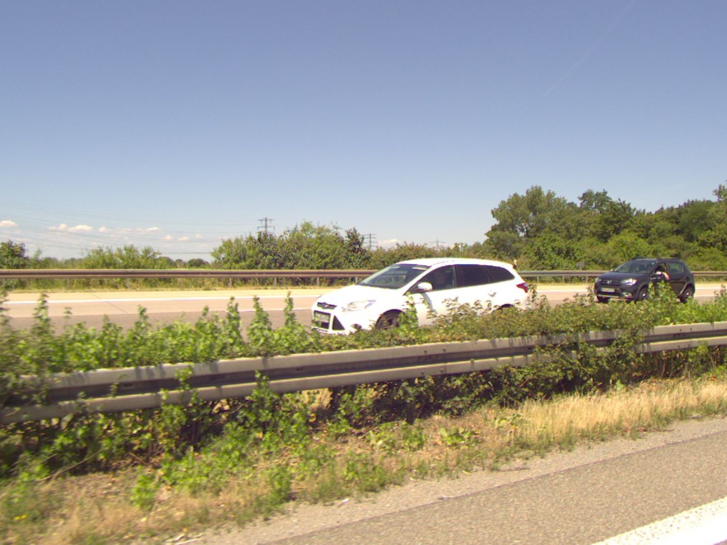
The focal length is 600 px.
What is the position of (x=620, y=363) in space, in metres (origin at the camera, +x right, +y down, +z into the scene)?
(3.00, 1.02, 7.17)

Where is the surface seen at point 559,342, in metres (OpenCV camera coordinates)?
(2.10, 0.72, 6.56)

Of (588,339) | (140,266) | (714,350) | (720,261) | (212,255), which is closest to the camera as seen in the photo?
(588,339)

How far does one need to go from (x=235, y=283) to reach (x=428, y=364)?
1857 cm

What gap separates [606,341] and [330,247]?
2245 cm

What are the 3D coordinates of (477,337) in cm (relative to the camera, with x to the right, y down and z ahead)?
(109, 59, 581)

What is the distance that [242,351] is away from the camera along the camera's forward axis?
4.57 meters

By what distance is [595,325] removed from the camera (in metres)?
6.78

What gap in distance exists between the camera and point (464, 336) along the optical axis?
569cm

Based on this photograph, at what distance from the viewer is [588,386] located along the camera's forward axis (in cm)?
637

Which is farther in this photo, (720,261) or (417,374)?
(720,261)

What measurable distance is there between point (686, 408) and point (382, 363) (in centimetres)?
304

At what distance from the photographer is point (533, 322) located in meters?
6.28

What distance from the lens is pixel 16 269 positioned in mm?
13417

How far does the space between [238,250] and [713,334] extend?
2132cm

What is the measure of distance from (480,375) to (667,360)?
10.9 feet

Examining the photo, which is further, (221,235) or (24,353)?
(221,235)

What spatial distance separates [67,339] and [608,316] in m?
5.57

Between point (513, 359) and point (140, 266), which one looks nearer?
point (513, 359)

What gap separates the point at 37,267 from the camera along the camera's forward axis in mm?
13670

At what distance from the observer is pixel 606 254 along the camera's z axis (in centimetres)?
4099

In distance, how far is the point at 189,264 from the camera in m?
25.9

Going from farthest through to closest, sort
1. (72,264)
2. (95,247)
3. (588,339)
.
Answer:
(95,247)
(72,264)
(588,339)
